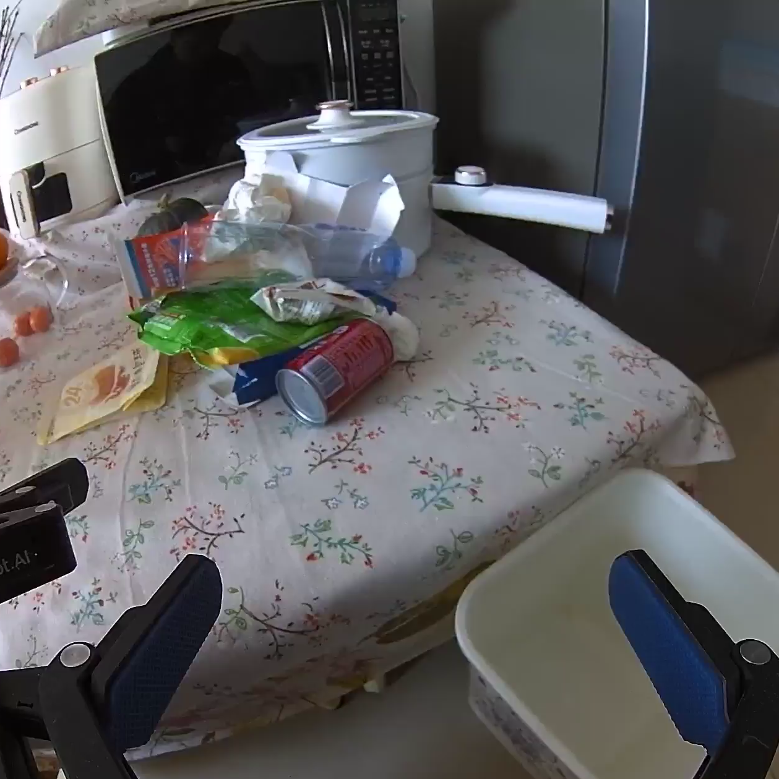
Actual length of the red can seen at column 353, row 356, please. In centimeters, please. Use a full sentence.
The estimated length of the red can seen at column 353, row 356 is 9.6 centimeters.

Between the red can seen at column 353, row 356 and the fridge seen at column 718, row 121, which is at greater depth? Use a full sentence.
Looking at the red can seen at column 353, row 356 and the fridge seen at column 718, row 121, the one further back is the fridge.

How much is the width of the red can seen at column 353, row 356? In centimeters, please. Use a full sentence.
The breadth of the red can seen at column 353, row 356 is about 5.0 centimeters.

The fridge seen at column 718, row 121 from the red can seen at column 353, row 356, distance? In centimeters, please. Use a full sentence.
The segment joining the fridge seen at column 718, row 121 and the red can seen at column 353, row 356 has a length of 60.0 centimeters.

